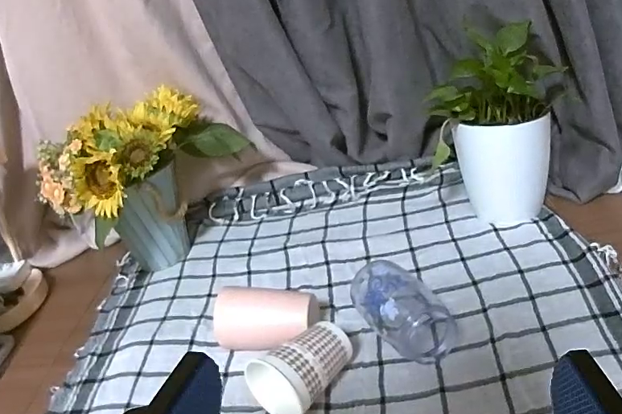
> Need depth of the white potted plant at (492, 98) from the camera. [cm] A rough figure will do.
Around 64 cm.
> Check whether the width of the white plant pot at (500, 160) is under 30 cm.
Yes.
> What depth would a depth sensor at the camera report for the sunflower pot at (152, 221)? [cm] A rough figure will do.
Around 70 cm.
